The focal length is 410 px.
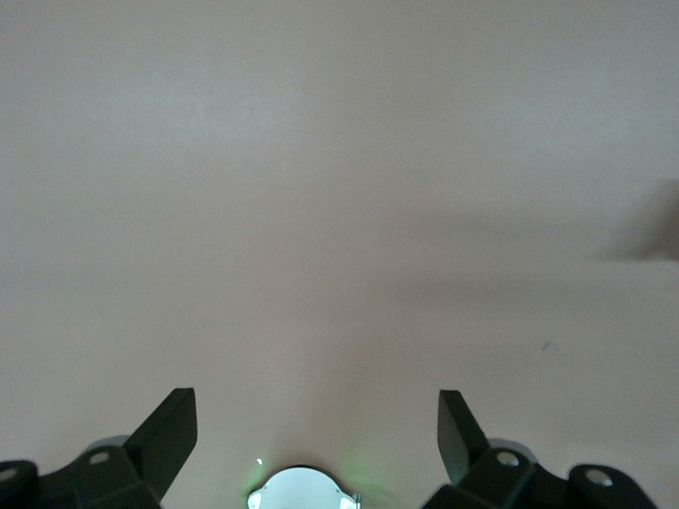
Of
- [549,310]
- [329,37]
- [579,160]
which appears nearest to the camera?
[329,37]

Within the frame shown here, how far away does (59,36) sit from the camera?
54.9cm

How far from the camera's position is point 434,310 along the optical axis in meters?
0.637

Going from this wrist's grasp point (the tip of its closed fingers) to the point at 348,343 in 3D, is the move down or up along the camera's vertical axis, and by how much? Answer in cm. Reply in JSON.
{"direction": "down", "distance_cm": 7.1}

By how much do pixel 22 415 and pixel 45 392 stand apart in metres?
0.061

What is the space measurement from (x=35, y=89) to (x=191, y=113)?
8.56 inches

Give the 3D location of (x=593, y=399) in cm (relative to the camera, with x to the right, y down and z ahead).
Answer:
(41.3, 23.1, 67.2)

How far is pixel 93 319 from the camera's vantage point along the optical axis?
2.121 ft

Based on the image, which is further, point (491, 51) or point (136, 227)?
point (136, 227)

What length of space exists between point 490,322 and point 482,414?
0.163m

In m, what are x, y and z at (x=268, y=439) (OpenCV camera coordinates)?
(-0.126, 0.307, 0.696)

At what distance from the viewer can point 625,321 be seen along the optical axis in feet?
2.098

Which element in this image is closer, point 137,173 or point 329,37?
point 329,37

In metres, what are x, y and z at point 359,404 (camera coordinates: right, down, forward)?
(0.027, 0.240, 0.678)

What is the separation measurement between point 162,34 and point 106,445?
1.920 ft

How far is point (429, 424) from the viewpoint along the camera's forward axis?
2.248 feet

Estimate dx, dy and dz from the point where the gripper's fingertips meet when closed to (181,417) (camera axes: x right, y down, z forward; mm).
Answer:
(-45, -8, -25)

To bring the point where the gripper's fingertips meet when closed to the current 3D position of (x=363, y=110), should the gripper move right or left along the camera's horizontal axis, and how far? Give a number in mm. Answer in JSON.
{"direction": "right", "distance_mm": 39}

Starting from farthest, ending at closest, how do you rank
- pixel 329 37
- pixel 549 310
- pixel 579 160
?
pixel 549 310, pixel 579 160, pixel 329 37

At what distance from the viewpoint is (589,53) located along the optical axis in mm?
548

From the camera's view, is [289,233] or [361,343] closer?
[289,233]

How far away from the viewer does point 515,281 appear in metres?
0.625

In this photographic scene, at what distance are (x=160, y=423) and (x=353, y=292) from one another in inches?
20.14

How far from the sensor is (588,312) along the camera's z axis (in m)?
0.636

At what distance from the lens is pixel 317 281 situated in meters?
0.628

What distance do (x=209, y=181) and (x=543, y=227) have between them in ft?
1.621

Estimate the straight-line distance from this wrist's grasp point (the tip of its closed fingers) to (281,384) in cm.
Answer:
53.3
